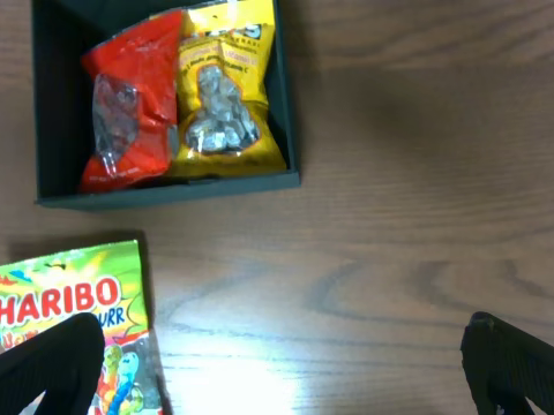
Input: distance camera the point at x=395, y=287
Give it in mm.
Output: ~330 millimetres.
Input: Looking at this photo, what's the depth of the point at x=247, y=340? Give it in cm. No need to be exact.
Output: ~34 centimetres.
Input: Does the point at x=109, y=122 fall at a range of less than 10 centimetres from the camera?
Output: No.
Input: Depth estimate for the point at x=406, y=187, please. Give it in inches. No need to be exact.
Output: ~13 inches.
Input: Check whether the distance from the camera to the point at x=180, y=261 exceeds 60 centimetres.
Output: No.
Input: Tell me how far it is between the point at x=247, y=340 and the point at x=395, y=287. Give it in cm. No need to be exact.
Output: ~14 centimetres.
